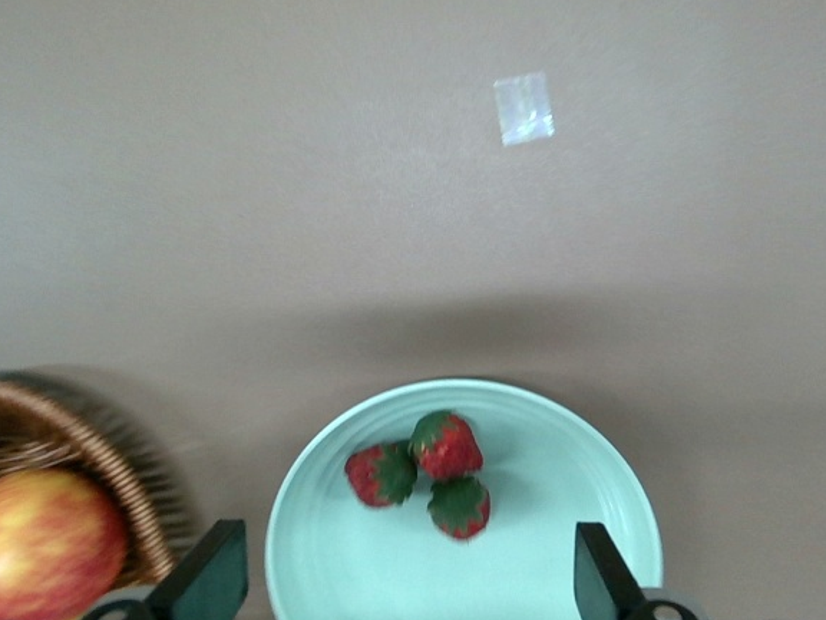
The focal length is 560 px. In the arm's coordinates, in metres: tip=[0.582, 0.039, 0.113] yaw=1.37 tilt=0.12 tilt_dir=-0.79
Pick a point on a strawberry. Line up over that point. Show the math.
Strawberry: pixel (380, 471)
Where the gripper would land: (442, 405)
Gap right in the picture ≈ -0.028 m
Gap up in the picture ≈ -0.027 m
Picture right, in the arm's axes = (cos(yaw), sin(yaw)) = (cos(1.37), sin(1.37)) = (0.199, 0.980)
Picture up, in the arm's axes = (-sin(yaw), cos(yaw)) = (-0.980, 0.199)
Move = gap right × picture right + gap up × picture up = -0.028 × (0.199, 0.980) + (-0.027) × (-0.980, 0.199) = (0.021, -0.033) m
Goal = tip + move = (0.582, 0.039) + (0.021, -0.033) = (0.603, 0.006) m
Distance to move = √(0.021² + (-0.033)²) = 0.039 m
Lined up before the move (within 0.02 m)? 0.039 ≥ 0.02, so no
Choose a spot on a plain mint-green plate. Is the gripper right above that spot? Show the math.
Plain mint-green plate: pixel (367, 583)
Where the gripper would land: (442, 405)
Gap right in the picture ≈ -0.043 m
Gap up in the picture ≈ -0.105 m
Picture right, in the arm's axes = (cos(yaw), sin(yaw)) = (cos(1.37), sin(1.37)) = (0.199, 0.980)
Picture up, in the arm's axes = (-sin(yaw), cos(yaw)) = (-0.980, 0.199)
Move = gap right × picture right + gap up × picture up = -0.043 × (0.199, 0.980) + (-0.105) × (-0.980, 0.199) = (0.094, -0.063) m
Goal = tip + move = (0.582, 0.039) + (0.094, -0.063) = (0.676, -0.024) m
Distance to move = √(0.094² + (-0.063)²) = 0.113 m
Lined up (within 0.02 m)? 0.113 ≥ 0.02, so no
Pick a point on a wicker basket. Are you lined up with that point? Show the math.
Wicker basket: pixel (43, 424)
Where the gripper would land: (442, 405)
Gap right in the picture ≈ -0.203 m
Gap up in the picture ≈ -0.008 m
Picture right, in the arm's axes = (cos(yaw), sin(yaw)) = (cos(1.37), sin(1.37)) = (0.199, 0.980)
Picture up, in the arm's axes = (-sin(yaw), cos(yaw)) = (-0.980, 0.199)
Move = gap right × picture right + gap up × picture up = -0.203 × (0.199, 0.980) + (-0.008) × (-0.980, 0.199) = (-0.033, -0.201) m
Goal = tip + move = (0.582, 0.039) + (-0.033, -0.201) = (0.549, -0.162) m
Distance to move = √((-0.033)² + (-0.201)²) = 0.204 m
Lined up (within 0.02 m)? 0.204 ≥ 0.02, so no
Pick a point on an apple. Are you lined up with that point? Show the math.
Apple: pixel (56, 533)
Where the gripper would land: (442, 405)
Gap right in the picture ≈ -0.170 m
Gap up in the picture ≈ -0.045 m
Picture right, in the arm's axes = (cos(yaw), sin(yaw)) = (cos(1.37), sin(1.37)) = (0.199, 0.980)
Picture up, in the arm's axes = (-sin(yaw), cos(yaw)) = (-0.980, 0.199)
Move = gap right × picture right + gap up × picture up = -0.170 × (0.199, 0.980) + (-0.045) × (-0.980, 0.199) = (0.010, -0.176) m
Goal = tip + move = (0.582, 0.039) + (0.010, -0.176) = (0.592, -0.137) m
Distance to move = √(0.010² + (-0.176)²) = 0.176 m
Lined up (within 0.02 m)? 0.176 ≥ 0.02, so no
